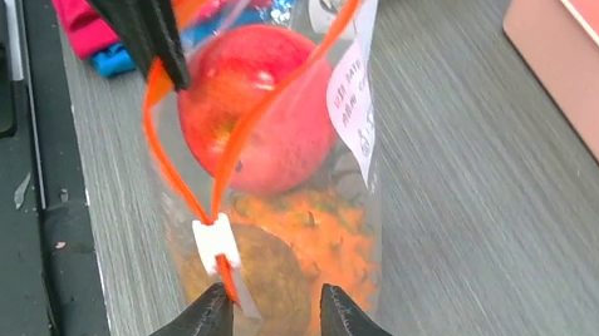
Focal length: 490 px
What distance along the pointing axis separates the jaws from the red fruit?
11.1 cm
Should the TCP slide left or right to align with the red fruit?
Left
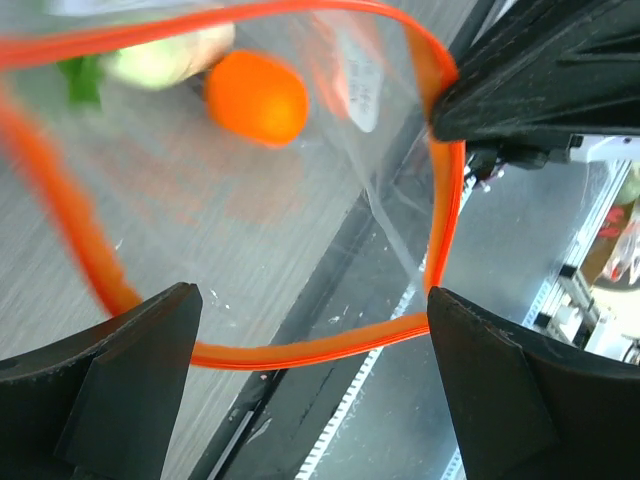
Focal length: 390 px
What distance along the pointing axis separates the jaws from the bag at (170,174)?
16.6 cm
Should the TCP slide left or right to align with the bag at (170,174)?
Left
